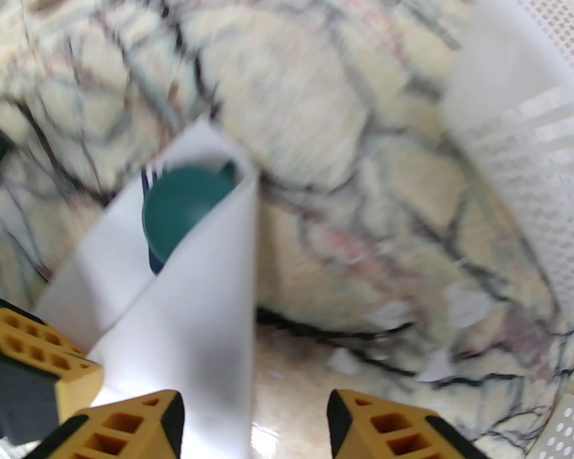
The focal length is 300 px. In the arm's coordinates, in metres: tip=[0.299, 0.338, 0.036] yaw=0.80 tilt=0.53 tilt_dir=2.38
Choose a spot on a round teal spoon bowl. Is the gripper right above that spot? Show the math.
Round teal spoon bowl: at (184, 195)
Where the gripper would land: (264, 347)
Gap right in the picture ≈ -0.032 m
Gap up in the picture ≈ 0.065 m
Picture right, in the arm's axes = (cos(yaw), sin(yaw)) = (cos(0.80), sin(0.80)) = (0.697, 0.717)
Picture up, in the arm's axes = (-sin(yaw), cos(yaw)) = (-0.717, 0.697)
Move = gap right × picture right + gap up × picture up = -0.032 × (0.697, 0.717) + 0.065 × (-0.717, 0.697) = (-0.069, 0.022) m
Goal = tip + move = (0.299, 0.338) + (-0.069, 0.022) = (0.230, 0.360) m
Distance to move = √((-0.069)² + 0.022²) = 0.072 m
Lined up (within 0.02 m)? 0.072 ≥ 0.02, so no
